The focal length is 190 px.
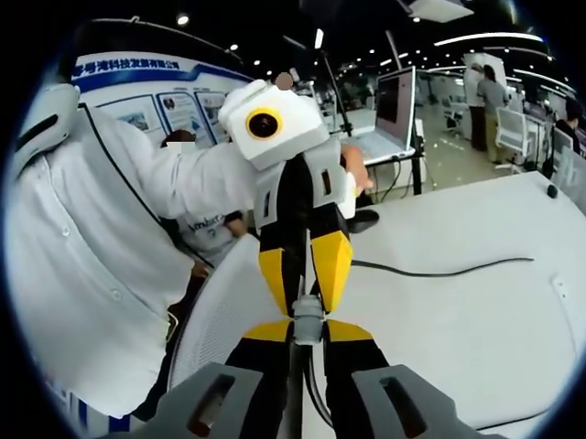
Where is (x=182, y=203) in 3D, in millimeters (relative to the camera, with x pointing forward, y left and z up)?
(303, 216, 44)

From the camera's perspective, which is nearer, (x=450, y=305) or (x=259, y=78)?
(x=450, y=305)

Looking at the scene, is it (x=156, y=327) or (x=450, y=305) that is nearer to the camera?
(x=156, y=327)

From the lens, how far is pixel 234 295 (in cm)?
29.0

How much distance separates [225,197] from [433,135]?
4.51m

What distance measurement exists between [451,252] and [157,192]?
0.60m

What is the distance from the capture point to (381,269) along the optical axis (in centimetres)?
36.9

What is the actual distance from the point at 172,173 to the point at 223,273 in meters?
0.20

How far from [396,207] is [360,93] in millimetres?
4834

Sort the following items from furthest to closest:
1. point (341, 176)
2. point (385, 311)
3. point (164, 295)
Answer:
point (385, 311) → point (164, 295) → point (341, 176)

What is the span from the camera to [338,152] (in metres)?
0.15

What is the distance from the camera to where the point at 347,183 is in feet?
0.46

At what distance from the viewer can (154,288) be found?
162 millimetres

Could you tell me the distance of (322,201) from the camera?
0.446ft

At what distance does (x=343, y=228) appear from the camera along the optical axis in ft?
0.42

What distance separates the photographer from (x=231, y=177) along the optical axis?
269 millimetres

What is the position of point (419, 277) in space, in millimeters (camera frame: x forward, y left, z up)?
(318, -229, -96)

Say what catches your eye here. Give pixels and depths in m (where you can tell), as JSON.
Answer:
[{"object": "cable", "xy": [317, 395]}, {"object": "gland", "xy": [309, 316], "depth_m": 0.105}]
